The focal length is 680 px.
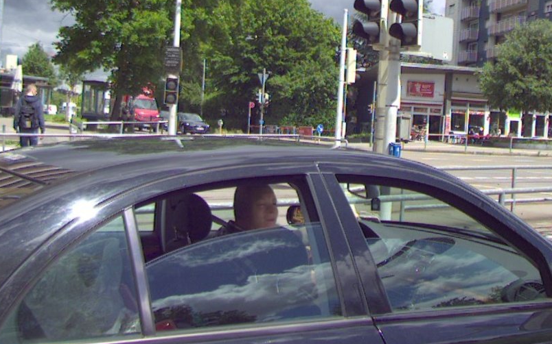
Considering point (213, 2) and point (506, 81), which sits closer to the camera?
point (213, 2)

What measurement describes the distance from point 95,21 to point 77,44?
97.4 inches

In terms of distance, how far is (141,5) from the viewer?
1092 inches

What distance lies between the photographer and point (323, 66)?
59258mm

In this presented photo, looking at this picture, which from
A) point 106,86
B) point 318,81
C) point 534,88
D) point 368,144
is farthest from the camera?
point 318,81

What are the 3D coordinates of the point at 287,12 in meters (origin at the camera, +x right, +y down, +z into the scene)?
(1.08, -14.41, 62.54)

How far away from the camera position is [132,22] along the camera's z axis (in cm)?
2784

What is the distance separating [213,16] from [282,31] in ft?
110

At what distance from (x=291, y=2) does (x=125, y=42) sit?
3593cm

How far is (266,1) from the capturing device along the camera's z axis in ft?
207

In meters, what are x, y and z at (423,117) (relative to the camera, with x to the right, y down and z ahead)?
(12.85, -4.59, 58.86)

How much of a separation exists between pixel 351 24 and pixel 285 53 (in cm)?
5434

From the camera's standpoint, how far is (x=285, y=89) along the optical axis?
5919cm

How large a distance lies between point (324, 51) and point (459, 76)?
39.1 feet

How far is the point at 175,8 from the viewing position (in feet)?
95.8

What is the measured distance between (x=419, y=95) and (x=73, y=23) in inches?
1390

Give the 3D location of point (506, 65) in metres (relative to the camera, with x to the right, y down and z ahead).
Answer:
(16.44, -7.33, 47.97)

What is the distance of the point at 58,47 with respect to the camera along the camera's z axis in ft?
99.6

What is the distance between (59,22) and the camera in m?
31.9

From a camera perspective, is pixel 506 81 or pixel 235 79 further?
pixel 235 79

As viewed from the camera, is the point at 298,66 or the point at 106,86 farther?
the point at 298,66

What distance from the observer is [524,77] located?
48475mm

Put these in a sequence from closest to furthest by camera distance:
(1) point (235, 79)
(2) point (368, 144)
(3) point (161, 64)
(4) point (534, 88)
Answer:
(2) point (368, 144), (3) point (161, 64), (4) point (534, 88), (1) point (235, 79)
